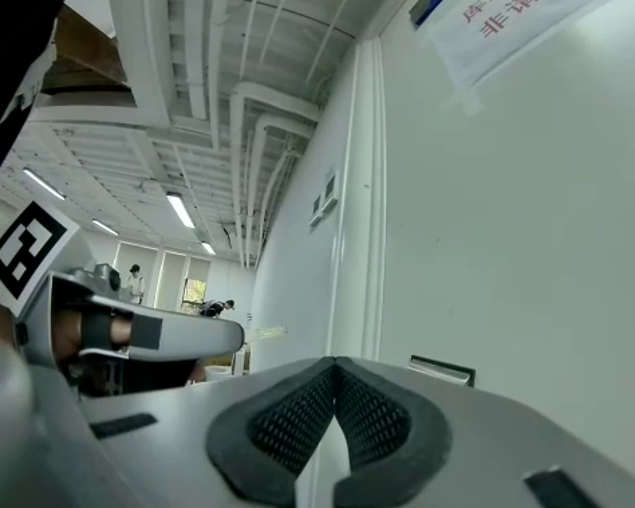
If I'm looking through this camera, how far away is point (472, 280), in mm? 134
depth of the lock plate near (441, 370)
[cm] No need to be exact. 14
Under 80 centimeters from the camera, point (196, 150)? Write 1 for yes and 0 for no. 0
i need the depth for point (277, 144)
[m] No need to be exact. 1.53
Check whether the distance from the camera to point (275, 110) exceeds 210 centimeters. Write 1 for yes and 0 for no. 0
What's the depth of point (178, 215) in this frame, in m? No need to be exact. 2.61
